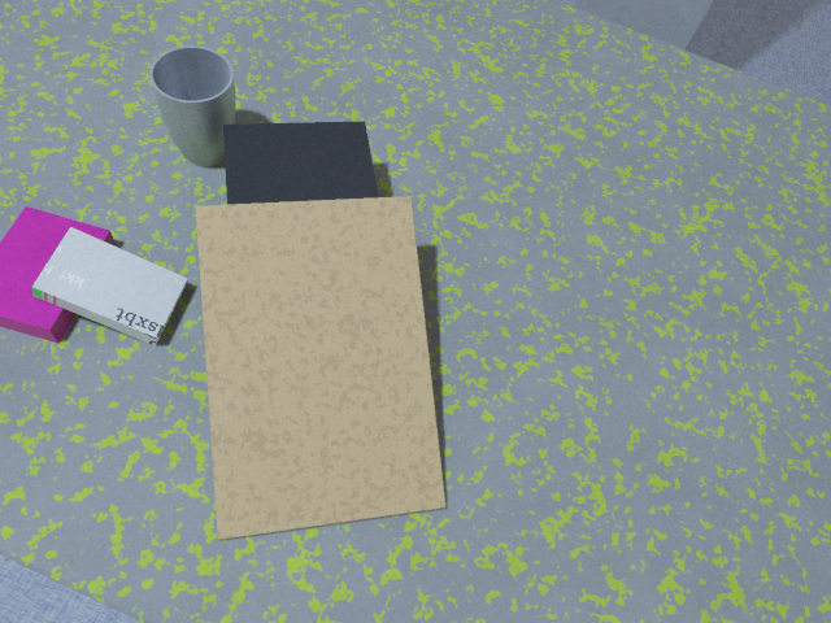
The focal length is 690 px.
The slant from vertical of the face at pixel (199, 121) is 2 deg.
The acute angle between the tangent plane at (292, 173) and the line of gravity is 90 deg.
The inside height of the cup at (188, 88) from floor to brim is 6.8 cm.
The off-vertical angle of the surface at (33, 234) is 90 deg.
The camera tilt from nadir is 31 deg.
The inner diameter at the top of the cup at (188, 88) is 4.8 cm.
